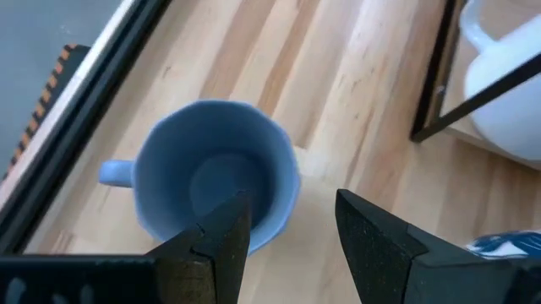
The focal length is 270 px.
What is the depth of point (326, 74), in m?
0.270
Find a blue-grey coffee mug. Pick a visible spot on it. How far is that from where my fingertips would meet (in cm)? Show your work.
Where the fingertips would meet: pixel (297, 202), depth: about 11.0 cm
Blue-grey coffee mug: pixel (216, 153), depth: about 19.8 cm
Ahead = object depth - fingertip depth = 19.8 - 11.0 = 8.8 cm
Right of the fingertips: about -5.0 cm
Down from the fingertips: about -2.0 cm
Straight-line distance = sqrt(ahead^2 + right^2 + down^2) = sqrt(8.8^2 + (-5.0)^2 + (-2.0)^2) = 10.3 cm
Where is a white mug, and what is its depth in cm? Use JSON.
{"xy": [505, 119], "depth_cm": 20.0}
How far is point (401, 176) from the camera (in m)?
0.252
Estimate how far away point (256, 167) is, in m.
0.201
